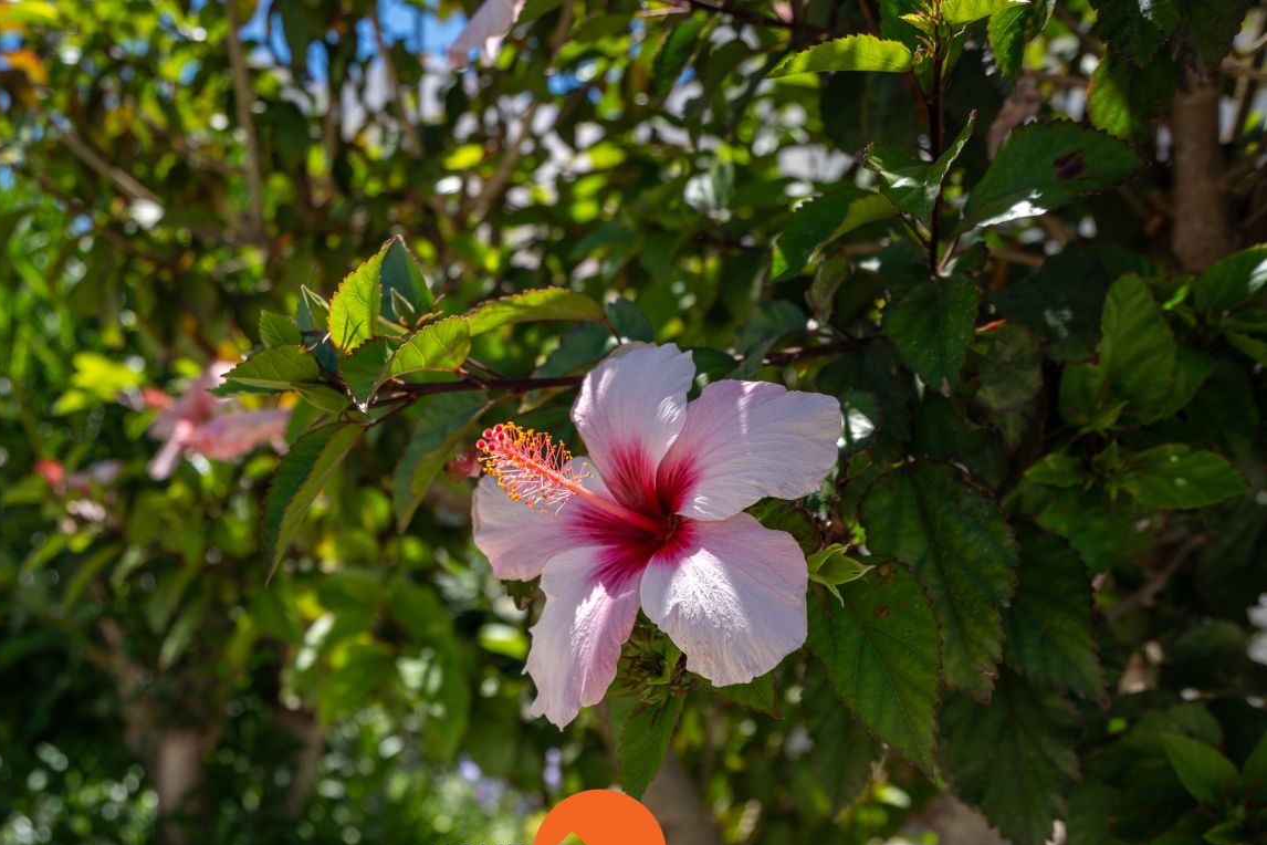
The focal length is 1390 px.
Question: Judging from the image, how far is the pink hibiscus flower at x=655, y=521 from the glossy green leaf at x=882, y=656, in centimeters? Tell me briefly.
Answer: About 9 centimetres.

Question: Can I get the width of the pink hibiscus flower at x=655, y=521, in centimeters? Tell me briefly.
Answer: About 13 centimetres, judging by the image.

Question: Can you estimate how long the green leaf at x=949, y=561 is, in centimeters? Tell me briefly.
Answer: Approximately 8 centimetres.

